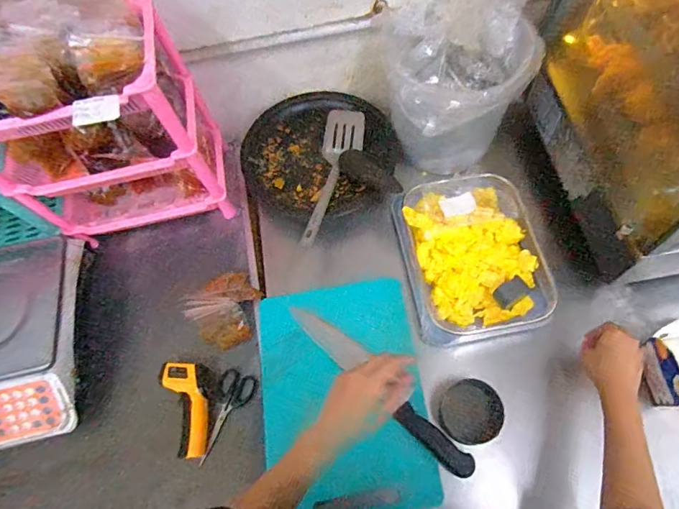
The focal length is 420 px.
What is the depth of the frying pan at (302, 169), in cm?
80.2
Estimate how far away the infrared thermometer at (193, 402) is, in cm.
65.6
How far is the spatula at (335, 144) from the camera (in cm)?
75.3
